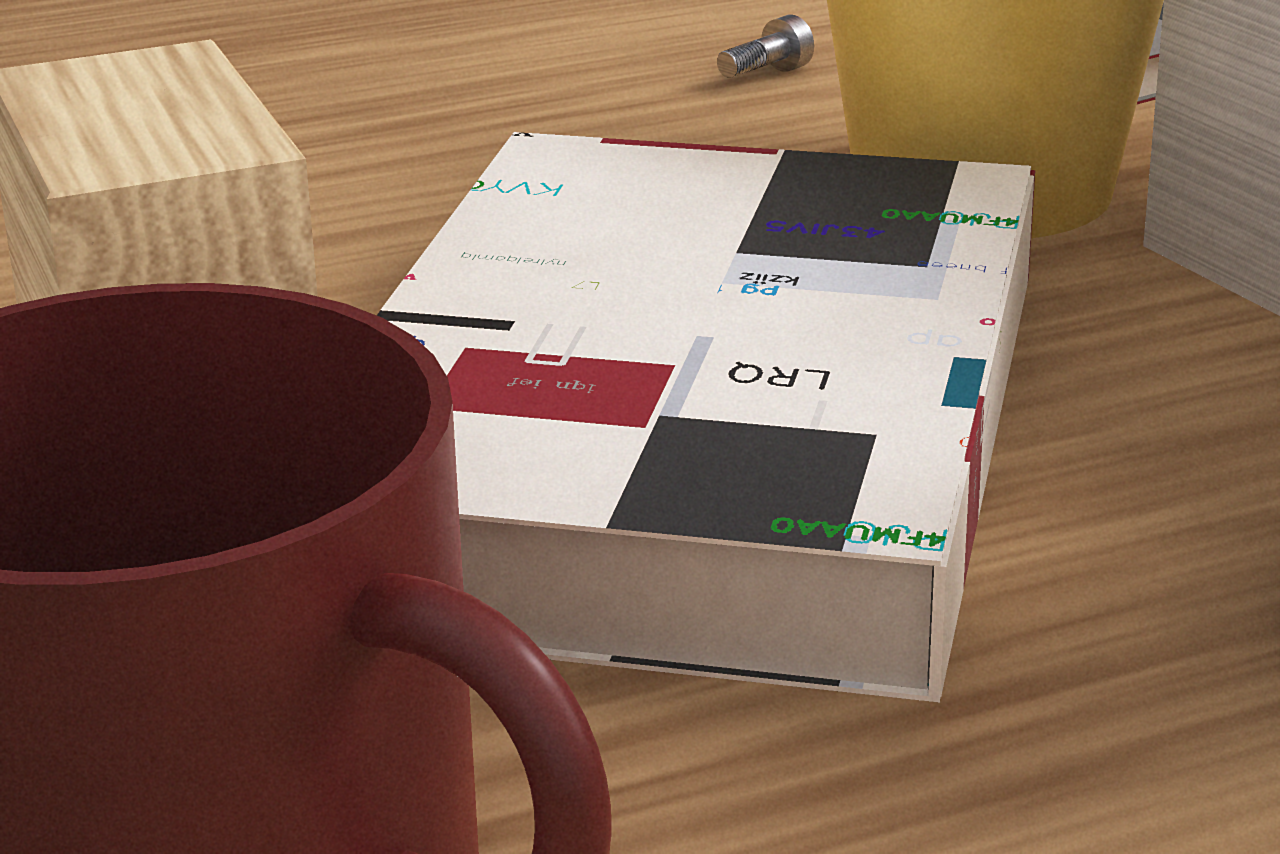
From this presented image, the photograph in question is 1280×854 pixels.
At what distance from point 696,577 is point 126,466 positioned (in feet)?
0.321

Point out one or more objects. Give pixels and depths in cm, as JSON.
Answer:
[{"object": "bolt", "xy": [773, 48], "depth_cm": 69.6}]

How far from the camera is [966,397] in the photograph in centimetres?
46.1

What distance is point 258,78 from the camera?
27.89 inches

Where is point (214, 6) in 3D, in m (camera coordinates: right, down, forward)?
(-0.132, -0.130, 0.768)

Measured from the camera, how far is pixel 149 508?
0.398 m

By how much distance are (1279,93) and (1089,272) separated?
64 mm

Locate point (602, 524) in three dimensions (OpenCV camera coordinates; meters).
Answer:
(-0.006, 0.017, 0.422)

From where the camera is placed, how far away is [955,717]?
1.370 ft

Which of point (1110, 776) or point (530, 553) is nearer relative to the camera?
point (1110, 776)

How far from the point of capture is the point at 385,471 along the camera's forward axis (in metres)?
0.379

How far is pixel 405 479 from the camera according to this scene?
326 millimetres

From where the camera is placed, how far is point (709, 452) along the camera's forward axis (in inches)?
17.48

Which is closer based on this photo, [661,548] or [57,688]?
[57,688]

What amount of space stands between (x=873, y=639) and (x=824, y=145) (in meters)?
0.258

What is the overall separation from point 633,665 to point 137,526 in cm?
9.0

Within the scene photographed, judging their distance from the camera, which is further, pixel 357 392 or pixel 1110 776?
pixel 1110 776

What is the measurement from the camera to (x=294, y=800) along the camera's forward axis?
32.8 centimetres
